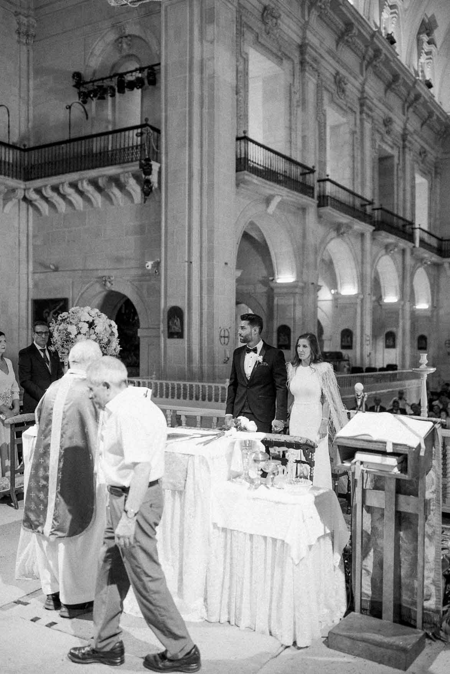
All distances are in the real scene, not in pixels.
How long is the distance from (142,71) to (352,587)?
1447 centimetres

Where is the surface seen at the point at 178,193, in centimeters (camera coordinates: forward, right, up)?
(1485, -104, 321)

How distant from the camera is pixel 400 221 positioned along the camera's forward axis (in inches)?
1021

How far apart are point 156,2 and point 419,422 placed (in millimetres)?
15319

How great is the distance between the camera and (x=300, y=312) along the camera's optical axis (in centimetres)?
1895

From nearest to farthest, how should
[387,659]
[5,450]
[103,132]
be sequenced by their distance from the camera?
[387,659], [5,450], [103,132]

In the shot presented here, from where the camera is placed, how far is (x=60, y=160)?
1638 cm

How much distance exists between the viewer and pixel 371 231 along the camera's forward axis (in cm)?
2261

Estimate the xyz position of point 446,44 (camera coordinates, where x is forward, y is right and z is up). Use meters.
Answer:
(29.69, 9.90, 13.09)

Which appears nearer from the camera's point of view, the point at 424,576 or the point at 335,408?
the point at 424,576

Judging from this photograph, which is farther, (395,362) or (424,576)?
(395,362)

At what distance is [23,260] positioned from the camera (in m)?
17.6

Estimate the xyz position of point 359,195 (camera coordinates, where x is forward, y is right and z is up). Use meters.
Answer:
(21.86, 4.42, 4.68)

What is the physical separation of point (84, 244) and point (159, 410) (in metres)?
14.0

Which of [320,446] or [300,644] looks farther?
[320,446]

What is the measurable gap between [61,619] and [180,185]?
38.6ft

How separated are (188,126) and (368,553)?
40.4 ft

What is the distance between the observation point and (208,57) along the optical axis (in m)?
14.8

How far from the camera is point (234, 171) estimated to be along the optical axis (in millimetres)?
15375

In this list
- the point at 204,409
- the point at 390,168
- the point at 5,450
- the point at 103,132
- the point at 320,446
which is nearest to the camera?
the point at 320,446

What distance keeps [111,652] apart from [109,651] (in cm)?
1

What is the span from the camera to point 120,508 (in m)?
3.53

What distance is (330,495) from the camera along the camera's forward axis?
4227 mm
